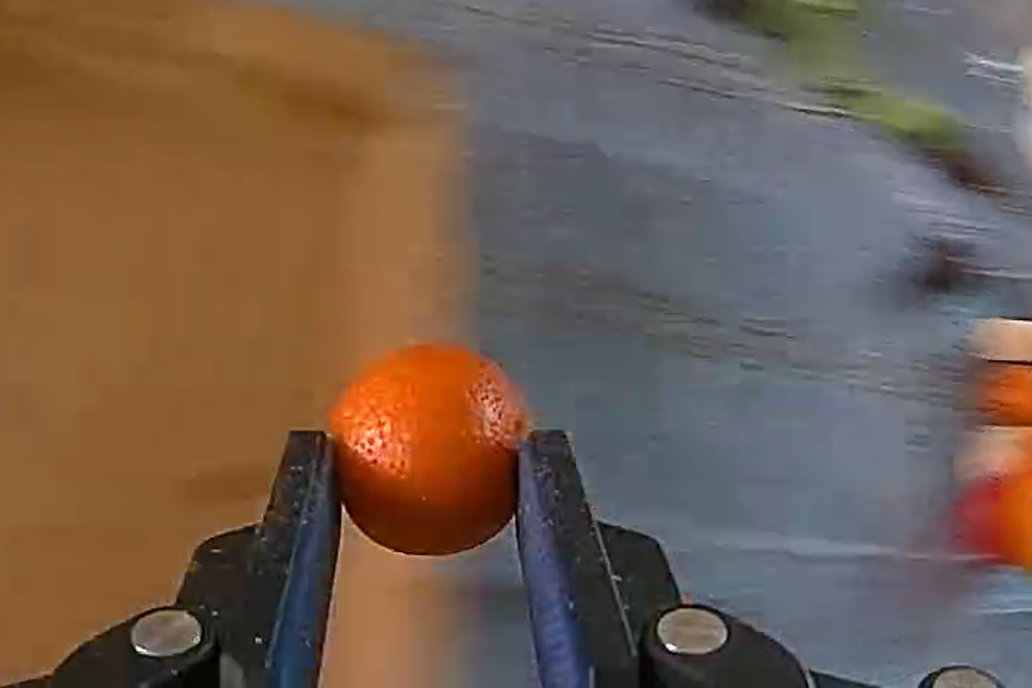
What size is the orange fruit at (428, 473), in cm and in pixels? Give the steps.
True size ≈ 2.9 cm
Opposite edges: (428, 344), (428, 554)
Size in pixels = 554 − 344 = 210 px
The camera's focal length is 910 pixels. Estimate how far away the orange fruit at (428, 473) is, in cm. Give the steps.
Depth = focal length × true size / size in pixels = 910 × 2.9 / 210 = 12.6 cm
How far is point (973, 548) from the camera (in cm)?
24.8
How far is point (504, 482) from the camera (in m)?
0.12
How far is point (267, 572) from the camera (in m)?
0.09
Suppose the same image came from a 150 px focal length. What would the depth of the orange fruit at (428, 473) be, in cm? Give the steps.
Depth = focal length × true size / size in pixels = 150 × 2.9 / 210 = 2.1 cm
